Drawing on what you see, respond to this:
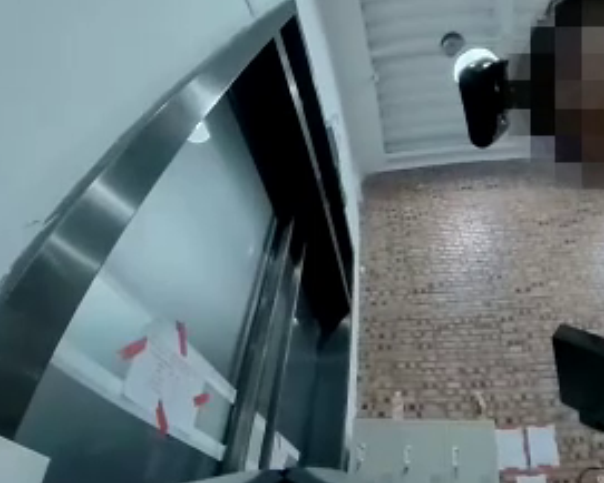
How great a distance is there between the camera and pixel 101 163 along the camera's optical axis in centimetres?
43.1

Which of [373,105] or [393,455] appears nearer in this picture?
[393,455]

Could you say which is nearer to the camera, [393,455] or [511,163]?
[393,455]

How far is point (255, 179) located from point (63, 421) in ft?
4.133

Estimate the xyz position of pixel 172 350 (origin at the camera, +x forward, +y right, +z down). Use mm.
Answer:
(806, -339, 277)

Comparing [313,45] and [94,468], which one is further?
[313,45]

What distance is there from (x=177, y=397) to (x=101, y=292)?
0.358 meters

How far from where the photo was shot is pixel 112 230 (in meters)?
0.403

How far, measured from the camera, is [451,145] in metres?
4.702

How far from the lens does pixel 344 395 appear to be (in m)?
1.927

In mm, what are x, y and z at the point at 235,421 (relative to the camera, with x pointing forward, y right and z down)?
(984, -221, 589)

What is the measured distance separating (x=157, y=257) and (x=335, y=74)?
12.862ft

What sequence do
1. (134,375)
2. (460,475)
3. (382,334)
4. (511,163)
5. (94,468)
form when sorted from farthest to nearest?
(511,163) > (382,334) > (460,475) > (134,375) > (94,468)

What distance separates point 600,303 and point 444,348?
1.495 m

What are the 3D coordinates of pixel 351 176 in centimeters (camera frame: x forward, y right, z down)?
(400.0, 57.1, -76.5)

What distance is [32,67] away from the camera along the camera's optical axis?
353 mm

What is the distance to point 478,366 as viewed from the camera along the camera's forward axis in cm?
228.2

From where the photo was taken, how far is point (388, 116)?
4.576 metres

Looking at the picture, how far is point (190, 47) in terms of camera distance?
76.1 cm

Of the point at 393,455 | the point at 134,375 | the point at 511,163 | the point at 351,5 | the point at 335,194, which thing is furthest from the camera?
the point at 511,163

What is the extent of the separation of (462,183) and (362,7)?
2418 mm

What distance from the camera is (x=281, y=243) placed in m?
1.559

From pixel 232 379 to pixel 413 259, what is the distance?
2.606 meters
